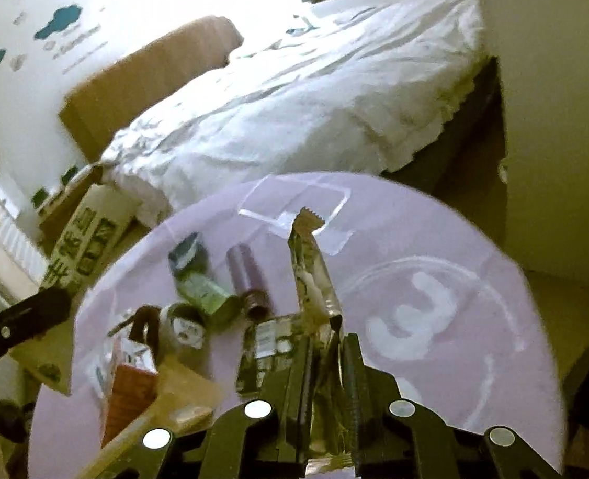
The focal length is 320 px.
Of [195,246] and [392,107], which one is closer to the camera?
[195,246]

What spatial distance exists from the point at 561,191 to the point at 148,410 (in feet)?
2.509

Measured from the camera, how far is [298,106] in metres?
0.742

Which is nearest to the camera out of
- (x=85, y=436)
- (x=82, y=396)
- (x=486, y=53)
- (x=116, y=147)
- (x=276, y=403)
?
(x=276, y=403)

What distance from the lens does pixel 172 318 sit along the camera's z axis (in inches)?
10.02

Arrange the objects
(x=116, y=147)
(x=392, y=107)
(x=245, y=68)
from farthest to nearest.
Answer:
(x=245, y=68) > (x=116, y=147) > (x=392, y=107)

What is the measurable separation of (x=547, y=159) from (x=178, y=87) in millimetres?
2444

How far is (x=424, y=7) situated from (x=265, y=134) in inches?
45.41

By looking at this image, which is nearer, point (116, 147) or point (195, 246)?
point (195, 246)

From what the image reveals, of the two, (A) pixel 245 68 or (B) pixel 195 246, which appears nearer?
(B) pixel 195 246

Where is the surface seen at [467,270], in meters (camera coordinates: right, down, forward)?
(0.121, 0.020, 0.204)

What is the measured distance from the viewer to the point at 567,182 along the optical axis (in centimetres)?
47.8

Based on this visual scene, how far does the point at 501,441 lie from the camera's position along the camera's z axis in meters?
0.055

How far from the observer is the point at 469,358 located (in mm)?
162

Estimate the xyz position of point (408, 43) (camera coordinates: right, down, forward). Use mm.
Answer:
(405, -749, 1002)

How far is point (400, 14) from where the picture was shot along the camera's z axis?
1246 millimetres

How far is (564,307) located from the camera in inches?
22.97

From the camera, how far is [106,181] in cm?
179.4

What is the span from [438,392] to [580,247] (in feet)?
2.282

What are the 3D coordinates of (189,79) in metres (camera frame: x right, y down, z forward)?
(-0.847, -1.272, 2.244)

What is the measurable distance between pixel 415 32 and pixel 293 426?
4.658ft

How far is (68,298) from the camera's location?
0.135 metres

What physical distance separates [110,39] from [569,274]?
298.0 centimetres
